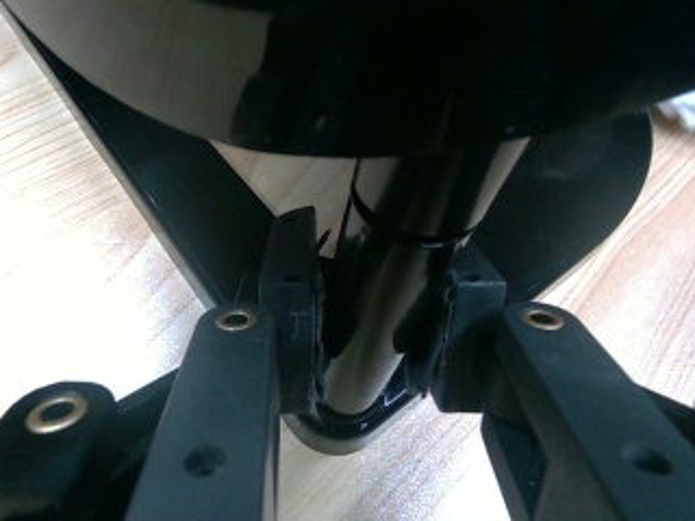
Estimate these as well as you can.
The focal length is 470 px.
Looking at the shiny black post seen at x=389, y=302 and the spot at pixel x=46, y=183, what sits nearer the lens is the shiny black post seen at x=389, y=302.
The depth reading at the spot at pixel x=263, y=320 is 7.6 cm.
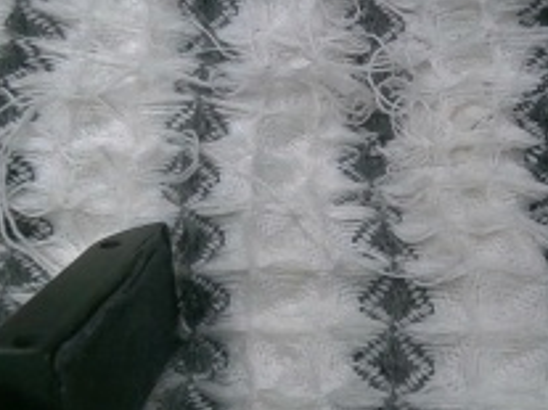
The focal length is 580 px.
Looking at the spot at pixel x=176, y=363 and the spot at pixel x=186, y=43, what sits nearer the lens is the spot at pixel x=176, y=363.
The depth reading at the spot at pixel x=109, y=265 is 7.9 cm.
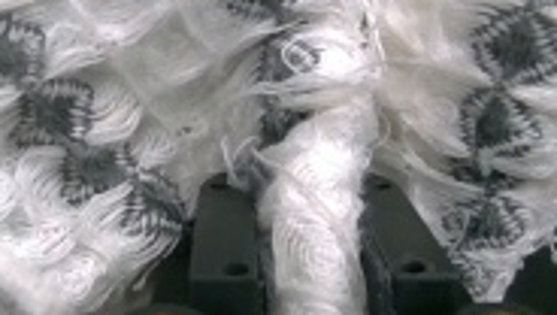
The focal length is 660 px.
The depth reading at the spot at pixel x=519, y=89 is 11.2 cm.
